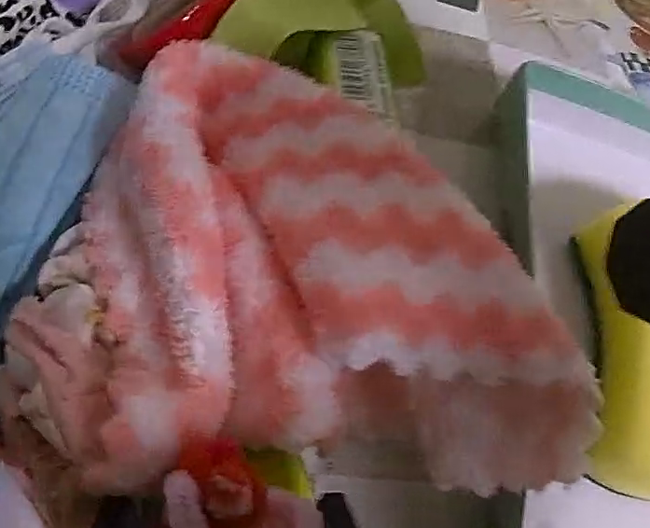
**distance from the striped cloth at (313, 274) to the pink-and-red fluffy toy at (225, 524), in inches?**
About 2.1 inches.

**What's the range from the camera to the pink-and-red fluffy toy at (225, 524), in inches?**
I'd estimate 3.8 inches.

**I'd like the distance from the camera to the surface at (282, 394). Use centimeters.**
About 11.4 centimeters.

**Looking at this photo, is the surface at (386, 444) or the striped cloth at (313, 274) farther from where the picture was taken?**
My answer is the surface at (386, 444).

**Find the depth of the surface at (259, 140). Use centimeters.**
About 13.8 centimeters from the camera.

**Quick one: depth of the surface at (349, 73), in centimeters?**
The surface at (349, 73) sits about 15.5 centimeters away.

